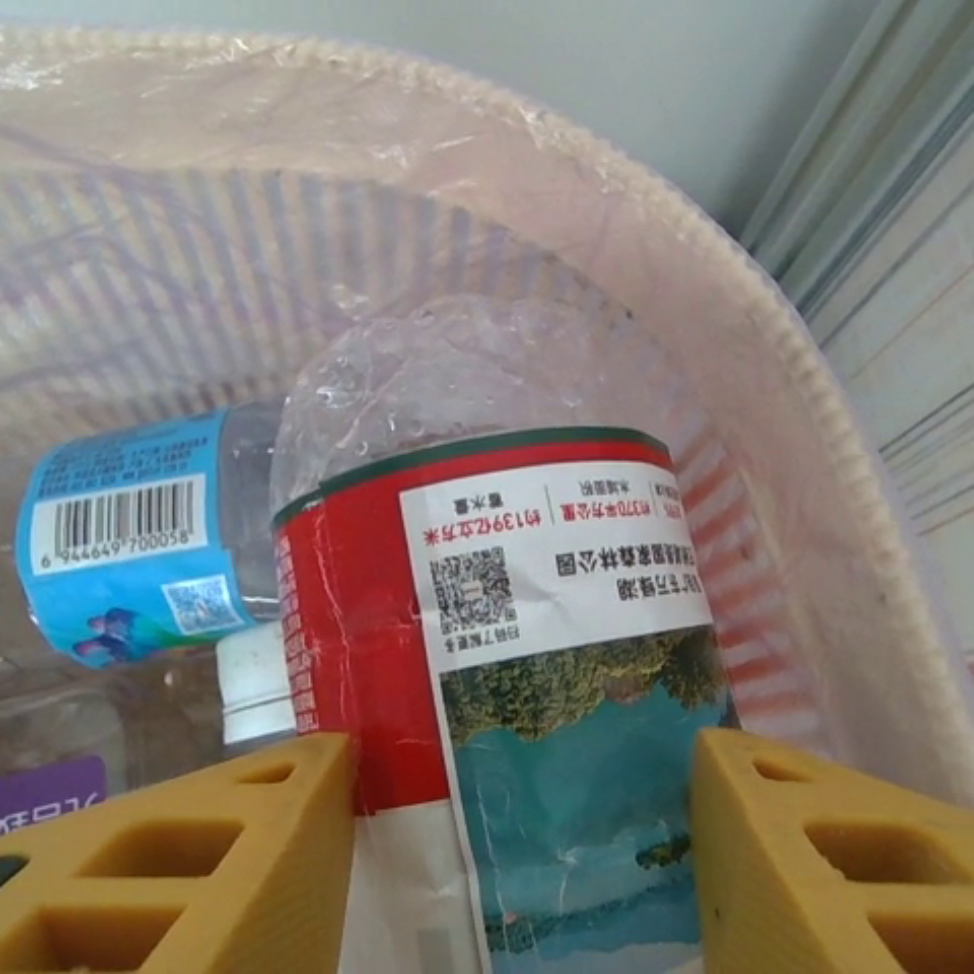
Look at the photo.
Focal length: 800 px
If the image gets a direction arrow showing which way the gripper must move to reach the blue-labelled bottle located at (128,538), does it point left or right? Left.
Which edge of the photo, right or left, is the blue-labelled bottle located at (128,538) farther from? Right.
